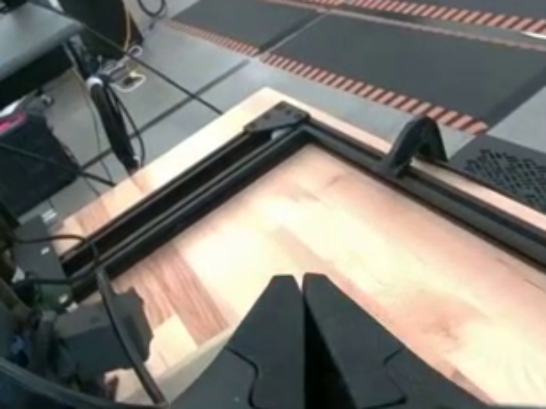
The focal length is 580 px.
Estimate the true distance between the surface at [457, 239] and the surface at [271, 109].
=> Looks like 29.7 cm.
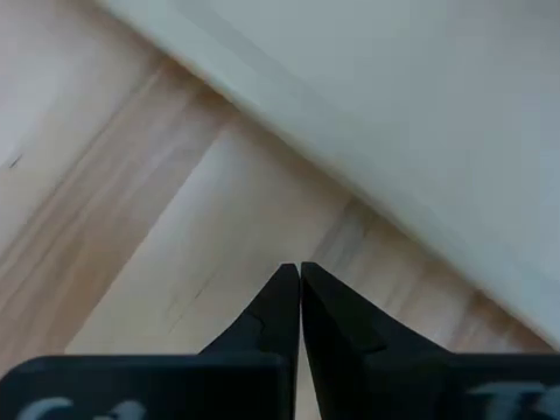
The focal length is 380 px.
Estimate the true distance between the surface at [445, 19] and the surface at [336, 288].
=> Looks like 9.3 cm.
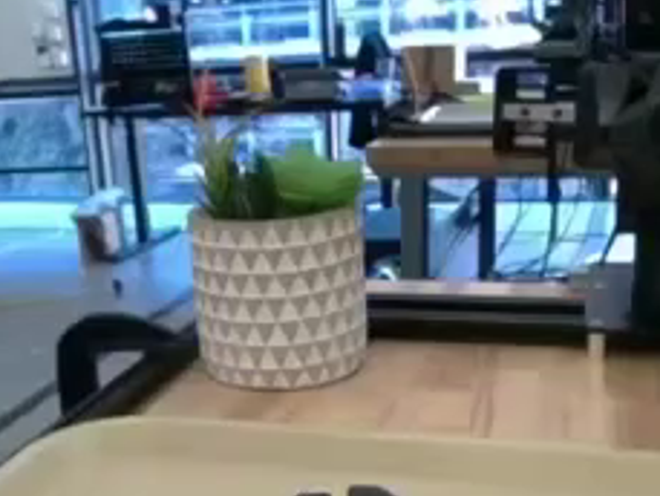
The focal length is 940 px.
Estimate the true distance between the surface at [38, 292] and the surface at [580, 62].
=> Looks like 438.0 cm.
